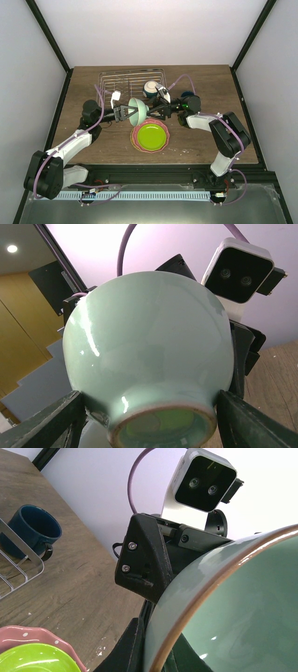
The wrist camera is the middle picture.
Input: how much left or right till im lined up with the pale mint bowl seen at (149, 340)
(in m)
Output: 0.001 metres to the left
